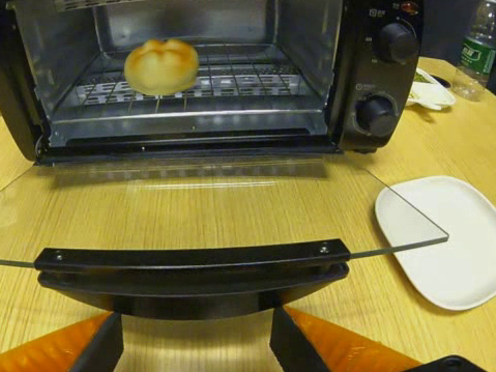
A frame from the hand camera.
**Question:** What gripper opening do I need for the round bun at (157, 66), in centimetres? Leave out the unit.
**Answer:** 6.5

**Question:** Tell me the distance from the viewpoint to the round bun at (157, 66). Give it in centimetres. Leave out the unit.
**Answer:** 26.7

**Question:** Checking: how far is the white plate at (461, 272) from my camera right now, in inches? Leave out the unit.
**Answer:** 7.0

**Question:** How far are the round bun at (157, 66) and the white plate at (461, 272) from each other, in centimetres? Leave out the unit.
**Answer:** 30.7

